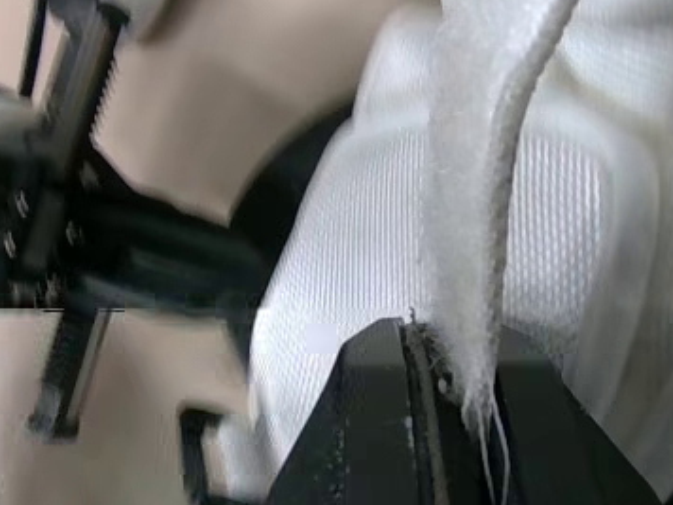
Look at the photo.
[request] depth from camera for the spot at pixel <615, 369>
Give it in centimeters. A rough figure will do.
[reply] 9 centimeters
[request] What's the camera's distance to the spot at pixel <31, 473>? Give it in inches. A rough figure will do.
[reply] 13 inches
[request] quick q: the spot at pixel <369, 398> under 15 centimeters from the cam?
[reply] yes
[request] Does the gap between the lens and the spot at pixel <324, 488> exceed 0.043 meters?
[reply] yes
